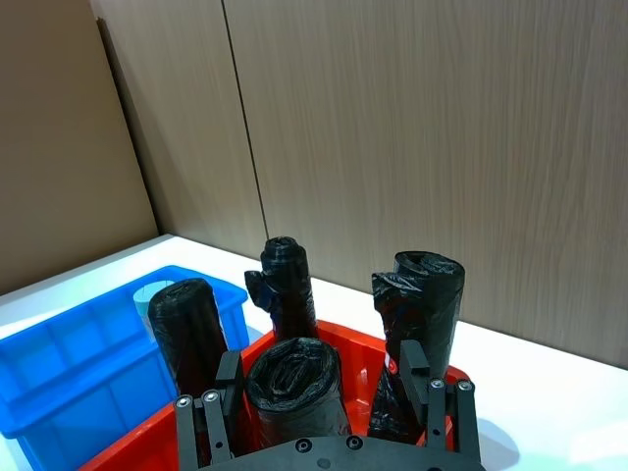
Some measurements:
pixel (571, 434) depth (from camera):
303 millimetres
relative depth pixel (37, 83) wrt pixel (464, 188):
331 millimetres
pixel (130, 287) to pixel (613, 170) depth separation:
196 millimetres
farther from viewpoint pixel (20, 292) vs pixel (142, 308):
Pixel (20, 292)
